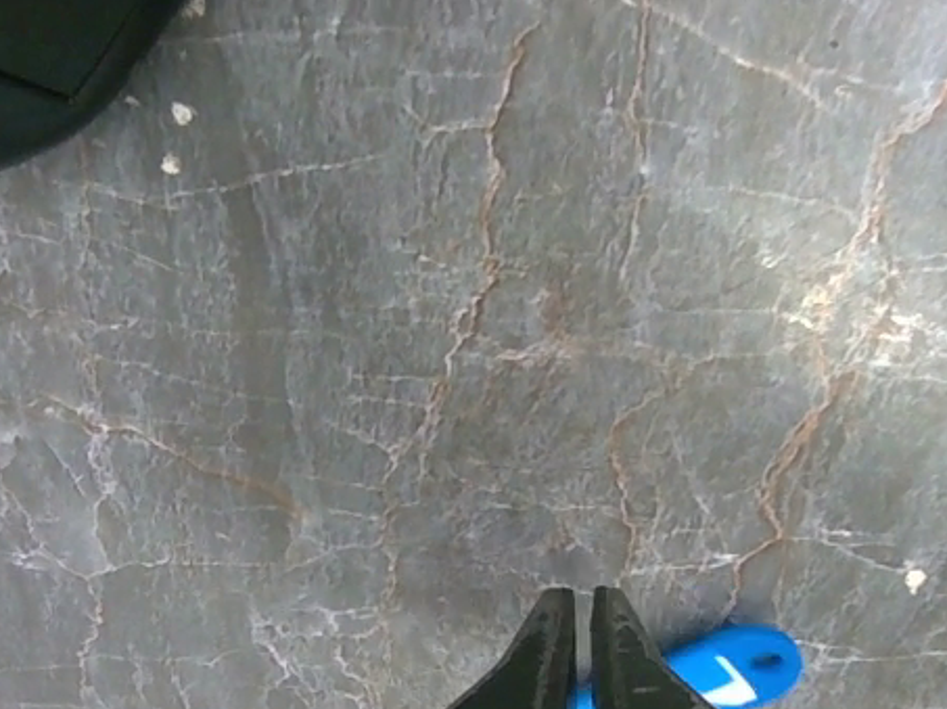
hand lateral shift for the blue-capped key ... right 0.027 m
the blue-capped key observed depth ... 0.158 m
